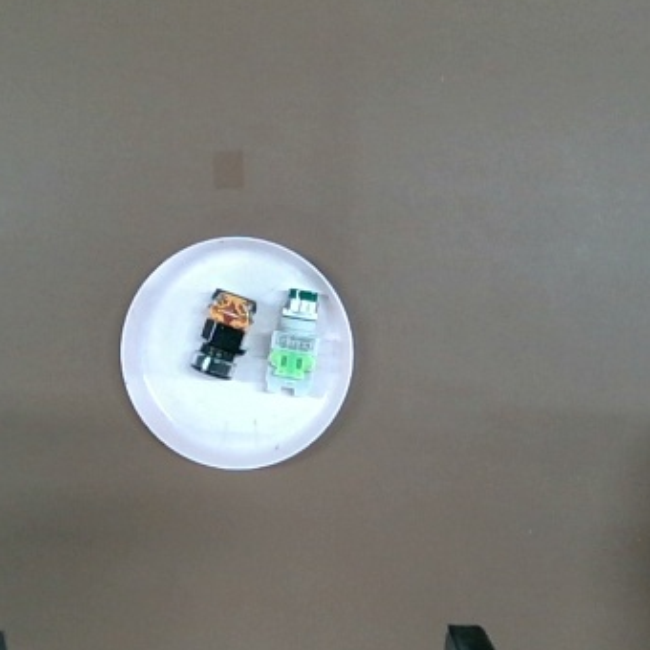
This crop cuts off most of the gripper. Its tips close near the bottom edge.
Question: Tell me how much farther the gripper must advance to line up with the switch at 224,331. Round it.
Answer: 42 cm.

Question: What two moves in the plane normal to the approach direction would put the TCP in line with the switch at 224,331? Round it.
Answer: About 3 cm to the left and 5 cm up.

